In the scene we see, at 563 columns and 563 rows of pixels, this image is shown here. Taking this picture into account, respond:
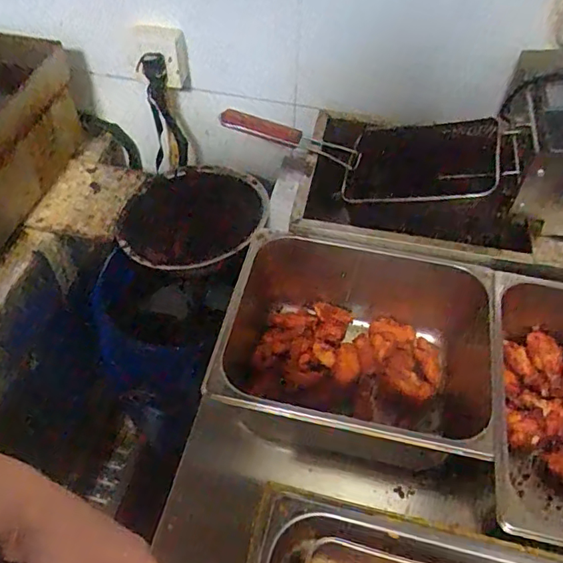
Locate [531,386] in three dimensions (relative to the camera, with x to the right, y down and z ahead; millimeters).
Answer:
(328, 138, 690)

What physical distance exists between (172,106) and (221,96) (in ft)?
0.406

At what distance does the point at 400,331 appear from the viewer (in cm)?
77.6

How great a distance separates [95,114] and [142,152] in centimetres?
11.9

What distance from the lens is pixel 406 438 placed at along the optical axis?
1.807 ft

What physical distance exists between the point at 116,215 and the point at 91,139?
0.208m

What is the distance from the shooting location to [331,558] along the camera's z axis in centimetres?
50.3

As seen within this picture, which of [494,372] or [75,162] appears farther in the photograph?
[75,162]

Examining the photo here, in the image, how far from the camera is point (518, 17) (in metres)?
0.775

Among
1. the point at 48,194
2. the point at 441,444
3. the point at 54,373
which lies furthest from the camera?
the point at 48,194

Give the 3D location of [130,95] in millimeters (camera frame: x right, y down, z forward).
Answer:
(-303, -372, 1052)

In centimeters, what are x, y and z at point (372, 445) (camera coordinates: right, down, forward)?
(11.3, 20.4, 65.0)

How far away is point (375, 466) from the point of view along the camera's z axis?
666mm

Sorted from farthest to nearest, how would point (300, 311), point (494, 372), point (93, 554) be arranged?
1. point (300, 311)
2. point (494, 372)
3. point (93, 554)

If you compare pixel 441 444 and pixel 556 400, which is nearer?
pixel 441 444

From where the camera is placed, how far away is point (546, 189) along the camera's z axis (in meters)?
0.690

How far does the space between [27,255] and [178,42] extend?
0.457 m

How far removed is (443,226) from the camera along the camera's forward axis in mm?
815

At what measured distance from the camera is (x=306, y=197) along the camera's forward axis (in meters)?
0.973

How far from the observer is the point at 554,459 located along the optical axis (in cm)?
66.1

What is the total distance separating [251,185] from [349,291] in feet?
1.198

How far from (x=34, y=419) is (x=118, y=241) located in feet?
1.078
